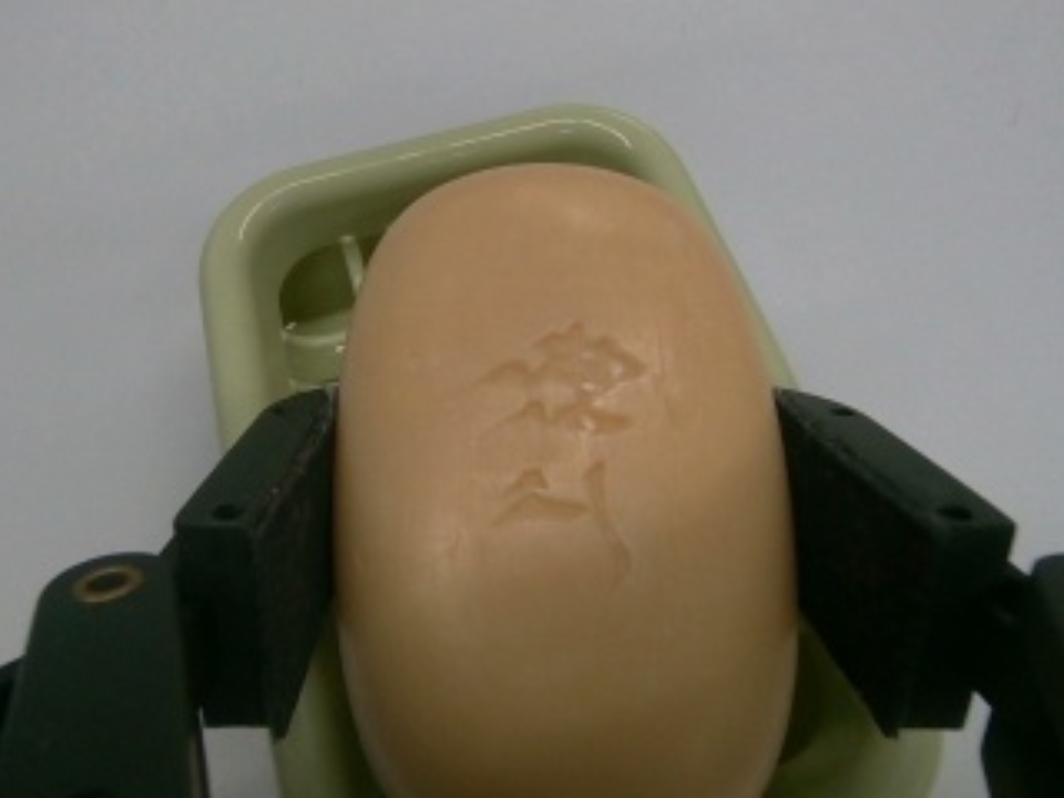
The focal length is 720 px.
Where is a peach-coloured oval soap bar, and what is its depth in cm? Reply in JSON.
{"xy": [570, 603], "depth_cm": 7.1}
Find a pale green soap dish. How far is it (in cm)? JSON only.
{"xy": [294, 234], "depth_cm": 12.8}
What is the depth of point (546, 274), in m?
0.084
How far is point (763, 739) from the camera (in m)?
0.075
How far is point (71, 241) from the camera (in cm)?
16.0
